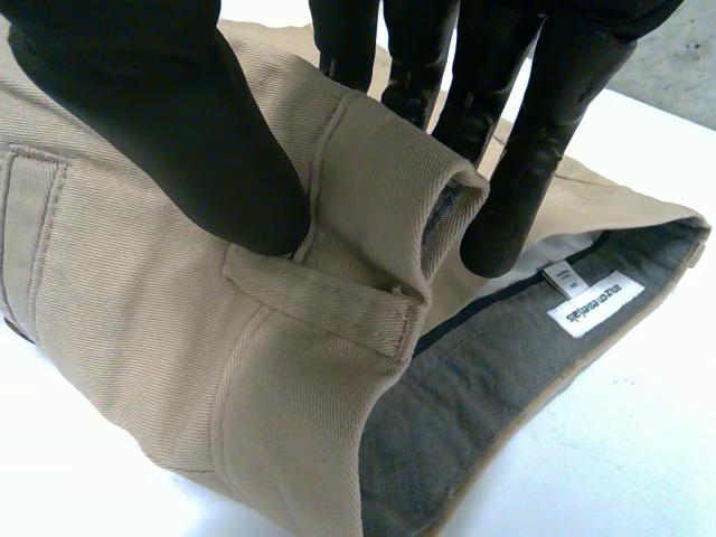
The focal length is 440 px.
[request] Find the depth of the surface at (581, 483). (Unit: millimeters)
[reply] Approx. 144 mm
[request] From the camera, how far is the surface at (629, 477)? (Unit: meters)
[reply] Approx. 0.150 m
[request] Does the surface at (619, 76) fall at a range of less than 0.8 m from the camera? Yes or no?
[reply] Yes
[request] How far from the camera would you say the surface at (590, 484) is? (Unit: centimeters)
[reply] Approx. 14.4 cm
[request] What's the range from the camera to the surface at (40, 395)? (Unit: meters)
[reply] Approx. 0.159 m
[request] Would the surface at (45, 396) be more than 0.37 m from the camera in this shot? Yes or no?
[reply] No
